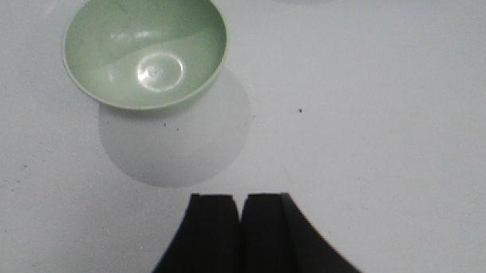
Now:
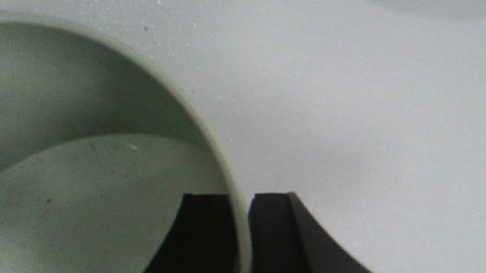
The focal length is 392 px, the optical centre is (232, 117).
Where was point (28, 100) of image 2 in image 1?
[137, 19]
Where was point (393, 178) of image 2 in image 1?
[285, 59]
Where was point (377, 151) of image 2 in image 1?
[278, 49]
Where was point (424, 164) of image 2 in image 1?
[298, 54]
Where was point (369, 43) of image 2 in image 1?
[272, 12]
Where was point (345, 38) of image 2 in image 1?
[262, 11]
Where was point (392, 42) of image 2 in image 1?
[282, 12]
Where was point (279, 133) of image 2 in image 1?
[235, 43]
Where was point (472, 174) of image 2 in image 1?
[320, 57]
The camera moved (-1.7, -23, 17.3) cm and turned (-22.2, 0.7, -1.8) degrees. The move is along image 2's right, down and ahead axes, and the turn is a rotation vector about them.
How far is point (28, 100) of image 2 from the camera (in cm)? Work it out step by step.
Match in image 1: (137, 19)
Lens distortion: small
With the camera's turn undone = (137, 19) rotated by (22.2, -0.7, 1.8) degrees = (118, -175)
Disparity in y = -175 - 100 = -275 px
Pixels from centre = -175 - 117 = -292 px
Depth = (focal length · move down - pixels from centre · move ahead) / disparity = (392 · (-23) - (-292) · 17.3) / (-275) = (-9016 - (-5051.6)) / (-275) = -3964.4 / (-275) = 14.4 cm
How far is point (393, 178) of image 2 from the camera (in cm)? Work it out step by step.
Match in image 1: (285, 59)
Lens distortion: small
With the camera's turn undone = (285, 59) rotated by (22.2, -0.7, 1.8) degrees = (292, -113)
Disparity in y = -113 - 178 = -291 px
Pixels from centre = -113 - 117 = -230 px
Depth = (focal length · move down - pixels from centre · move ahead) / disparity = (392 · (-23) - (-230) · 17.3) / (-291) = (-9016 - (-3979)) / (-291) = -5037 / (-291) = 17.3 cm
